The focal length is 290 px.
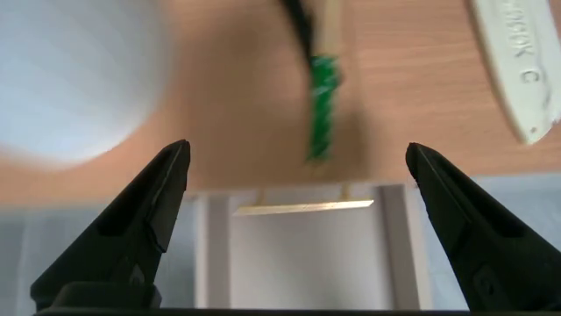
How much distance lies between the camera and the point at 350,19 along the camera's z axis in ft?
0.699

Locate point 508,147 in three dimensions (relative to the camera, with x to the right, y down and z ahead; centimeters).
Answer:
(14.6, -0.6, 18.1)

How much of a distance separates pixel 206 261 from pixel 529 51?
44.2 centimetres

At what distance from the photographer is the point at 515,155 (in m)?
0.181

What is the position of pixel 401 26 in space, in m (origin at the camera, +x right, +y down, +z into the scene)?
(0.088, -0.095, 0.206)

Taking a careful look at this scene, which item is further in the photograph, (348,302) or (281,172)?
(348,302)

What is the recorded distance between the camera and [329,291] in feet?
1.797

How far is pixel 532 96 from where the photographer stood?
18.0 cm

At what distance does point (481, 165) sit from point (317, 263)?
431 mm

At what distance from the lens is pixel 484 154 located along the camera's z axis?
0.182m

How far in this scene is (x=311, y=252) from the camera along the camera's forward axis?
1.846ft

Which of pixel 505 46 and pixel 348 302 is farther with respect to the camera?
pixel 348 302

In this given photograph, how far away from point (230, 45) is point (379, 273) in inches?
19.56

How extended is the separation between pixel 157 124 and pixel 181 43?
6.8 cm

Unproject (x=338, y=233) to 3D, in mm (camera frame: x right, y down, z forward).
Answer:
(116, 147, 560)

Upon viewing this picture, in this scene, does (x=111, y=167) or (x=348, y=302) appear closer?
(x=111, y=167)

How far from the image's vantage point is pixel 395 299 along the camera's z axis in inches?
20.83

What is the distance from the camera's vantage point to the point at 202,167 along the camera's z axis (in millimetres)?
198

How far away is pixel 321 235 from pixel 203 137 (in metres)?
0.421

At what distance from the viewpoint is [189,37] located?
0.224 meters

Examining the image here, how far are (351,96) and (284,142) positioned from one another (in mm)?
56
